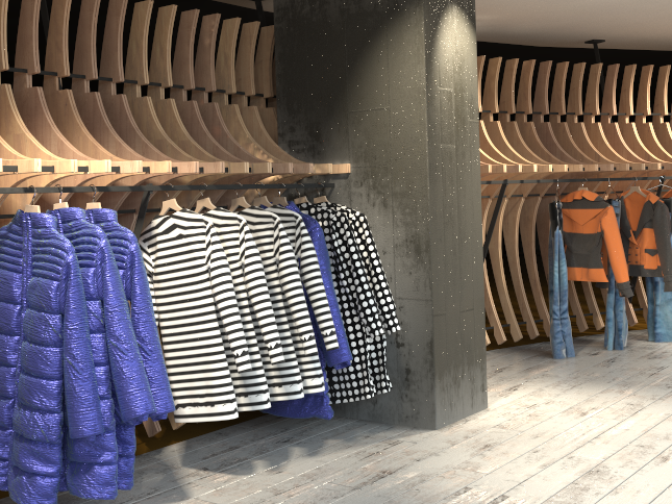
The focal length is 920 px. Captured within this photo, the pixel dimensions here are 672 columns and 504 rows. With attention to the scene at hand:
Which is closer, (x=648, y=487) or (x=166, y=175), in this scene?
(x=648, y=487)

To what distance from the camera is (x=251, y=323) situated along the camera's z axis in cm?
460

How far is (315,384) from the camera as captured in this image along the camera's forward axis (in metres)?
4.94

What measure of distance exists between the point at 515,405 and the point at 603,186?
3.33 meters

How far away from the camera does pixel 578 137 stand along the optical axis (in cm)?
847

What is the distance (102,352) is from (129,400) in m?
0.23

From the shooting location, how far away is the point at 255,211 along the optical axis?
4.86 m

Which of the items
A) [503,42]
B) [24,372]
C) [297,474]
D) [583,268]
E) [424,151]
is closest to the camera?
[24,372]

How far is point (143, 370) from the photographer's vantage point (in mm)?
3867

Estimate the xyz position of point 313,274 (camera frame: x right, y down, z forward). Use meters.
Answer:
(-0.12, 0.12, 4.87)

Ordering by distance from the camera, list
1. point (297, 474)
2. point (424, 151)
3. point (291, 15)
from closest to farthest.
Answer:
point (297, 474), point (424, 151), point (291, 15)

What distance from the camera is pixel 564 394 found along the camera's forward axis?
20.2 ft

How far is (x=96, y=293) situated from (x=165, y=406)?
1.90ft

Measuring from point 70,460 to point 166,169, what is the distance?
54.5 inches

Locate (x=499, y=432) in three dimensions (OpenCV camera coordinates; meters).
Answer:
(0.92, 1.01, 5.25)

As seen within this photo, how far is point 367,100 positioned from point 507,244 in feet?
10.3

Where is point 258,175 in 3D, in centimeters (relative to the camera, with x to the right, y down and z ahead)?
(-46, -46, 549)

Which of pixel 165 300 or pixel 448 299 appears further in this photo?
pixel 448 299

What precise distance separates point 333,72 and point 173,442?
238cm

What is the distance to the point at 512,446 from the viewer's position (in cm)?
496

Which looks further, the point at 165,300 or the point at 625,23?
the point at 625,23

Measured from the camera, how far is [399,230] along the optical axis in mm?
5400

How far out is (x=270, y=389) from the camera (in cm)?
488
